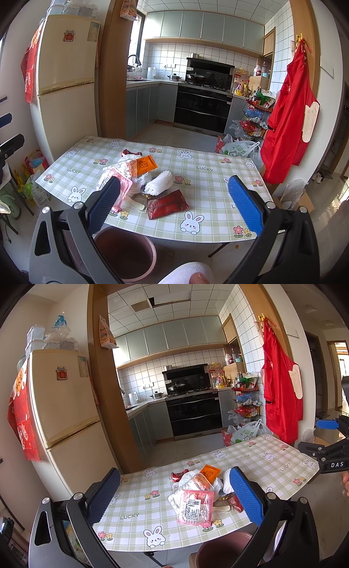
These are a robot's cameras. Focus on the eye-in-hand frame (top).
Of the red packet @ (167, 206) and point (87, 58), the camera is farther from point (87, 58).
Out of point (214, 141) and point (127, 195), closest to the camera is point (127, 195).
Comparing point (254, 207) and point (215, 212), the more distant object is point (215, 212).
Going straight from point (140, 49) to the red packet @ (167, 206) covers two hundred ninety centimetres.
